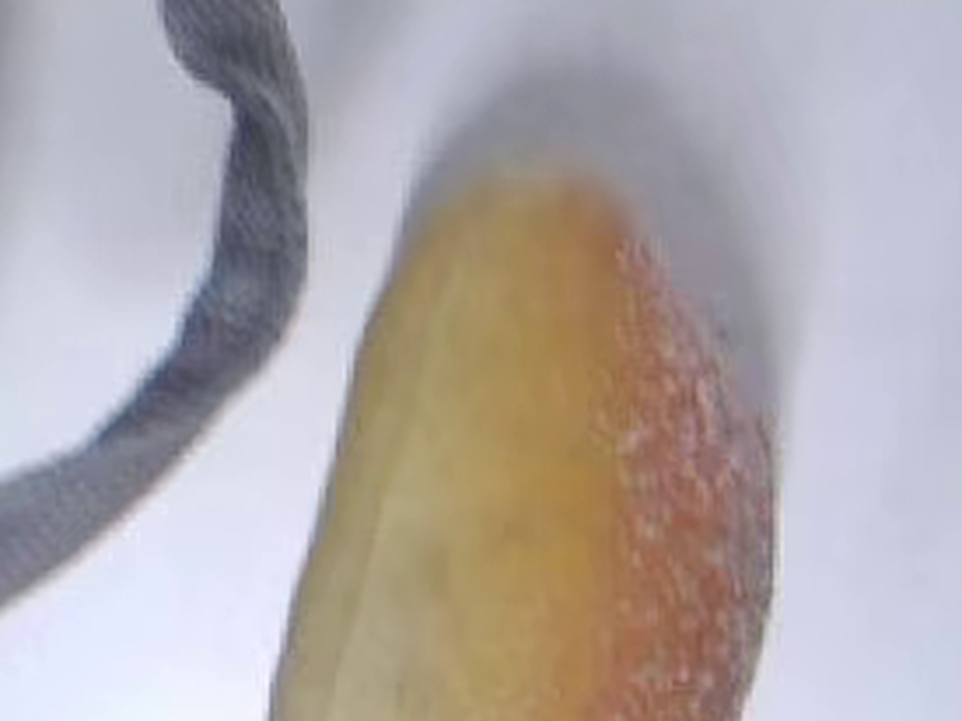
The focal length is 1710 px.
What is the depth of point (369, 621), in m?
0.22
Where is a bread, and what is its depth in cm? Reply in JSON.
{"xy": [526, 575], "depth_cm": 21.4}
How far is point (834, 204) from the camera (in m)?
0.25
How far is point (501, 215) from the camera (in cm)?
22.1
